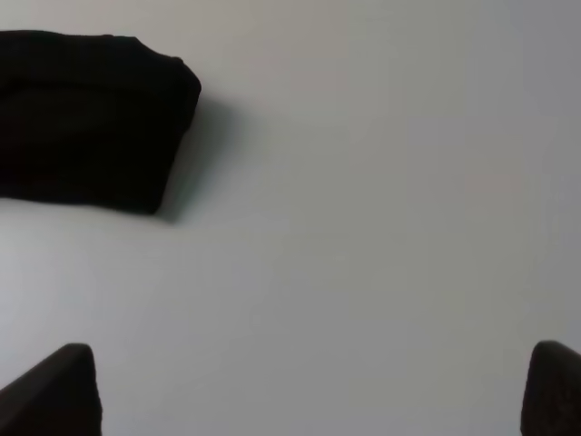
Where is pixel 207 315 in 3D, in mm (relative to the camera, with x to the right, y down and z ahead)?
(-58, 67, 391)

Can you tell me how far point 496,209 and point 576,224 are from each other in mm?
59

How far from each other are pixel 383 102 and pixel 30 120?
29.2cm

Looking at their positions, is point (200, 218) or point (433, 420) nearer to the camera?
point (433, 420)

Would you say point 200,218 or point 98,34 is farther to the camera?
point 98,34

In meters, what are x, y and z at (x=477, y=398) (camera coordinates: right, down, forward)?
(0.123, 0.115, 0.360)

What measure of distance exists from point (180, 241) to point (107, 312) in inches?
2.89

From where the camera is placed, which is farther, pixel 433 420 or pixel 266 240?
pixel 266 240

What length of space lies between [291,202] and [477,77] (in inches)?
8.38

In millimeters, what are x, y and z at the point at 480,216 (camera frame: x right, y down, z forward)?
(149, -4, 428)

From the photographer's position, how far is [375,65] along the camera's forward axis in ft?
1.66

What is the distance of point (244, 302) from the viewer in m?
0.40

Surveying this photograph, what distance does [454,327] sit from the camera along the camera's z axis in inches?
15.12

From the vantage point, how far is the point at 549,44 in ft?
1.70

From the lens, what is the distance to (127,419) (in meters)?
0.36

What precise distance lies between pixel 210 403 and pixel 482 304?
0.20m

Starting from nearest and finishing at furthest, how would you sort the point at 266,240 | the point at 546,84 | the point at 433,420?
the point at 433,420
the point at 266,240
the point at 546,84

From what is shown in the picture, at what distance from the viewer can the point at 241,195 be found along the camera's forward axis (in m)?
0.44

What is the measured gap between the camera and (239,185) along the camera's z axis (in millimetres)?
445

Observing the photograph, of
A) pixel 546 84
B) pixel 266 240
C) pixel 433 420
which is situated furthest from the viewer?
pixel 546 84

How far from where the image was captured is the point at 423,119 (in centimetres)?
47.7

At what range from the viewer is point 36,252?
41.9cm

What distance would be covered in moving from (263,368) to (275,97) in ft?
0.79
